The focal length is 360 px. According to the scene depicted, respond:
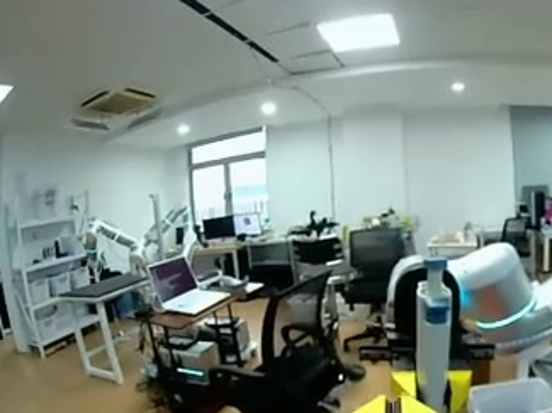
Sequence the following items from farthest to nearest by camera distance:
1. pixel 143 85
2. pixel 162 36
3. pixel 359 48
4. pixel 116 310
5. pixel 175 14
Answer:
pixel 116 310 → pixel 143 85 → pixel 359 48 → pixel 162 36 → pixel 175 14

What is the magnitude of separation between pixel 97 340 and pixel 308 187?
141.65 inches

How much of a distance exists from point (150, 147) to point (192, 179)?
1.006m

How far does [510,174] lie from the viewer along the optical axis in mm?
4232

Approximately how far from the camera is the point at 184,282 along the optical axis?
213.8cm

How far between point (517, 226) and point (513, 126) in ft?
5.055

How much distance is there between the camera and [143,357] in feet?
10.143

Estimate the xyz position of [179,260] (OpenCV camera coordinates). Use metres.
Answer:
(-0.619, 0.313, 2.198)

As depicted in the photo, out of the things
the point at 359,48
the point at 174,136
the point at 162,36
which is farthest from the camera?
the point at 174,136

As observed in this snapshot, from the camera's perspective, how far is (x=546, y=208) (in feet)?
12.657

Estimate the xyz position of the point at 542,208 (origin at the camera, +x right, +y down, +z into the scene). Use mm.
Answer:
(3488, -89, 3854)

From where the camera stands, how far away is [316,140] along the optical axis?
5.343m

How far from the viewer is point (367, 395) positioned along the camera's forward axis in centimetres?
201.0

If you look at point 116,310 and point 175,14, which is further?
point 116,310

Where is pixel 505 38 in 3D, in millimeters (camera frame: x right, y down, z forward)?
(1842, -1599, 2474)

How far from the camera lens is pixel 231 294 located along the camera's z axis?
2.086 meters

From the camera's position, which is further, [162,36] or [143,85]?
[143,85]

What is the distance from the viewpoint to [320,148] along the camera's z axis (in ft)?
17.437

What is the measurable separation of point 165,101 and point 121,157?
166.2cm

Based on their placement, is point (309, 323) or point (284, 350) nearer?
point (284, 350)

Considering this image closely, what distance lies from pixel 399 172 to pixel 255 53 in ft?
8.745

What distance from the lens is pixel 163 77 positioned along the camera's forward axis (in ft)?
11.037

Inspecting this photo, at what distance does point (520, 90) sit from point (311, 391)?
4.208 m
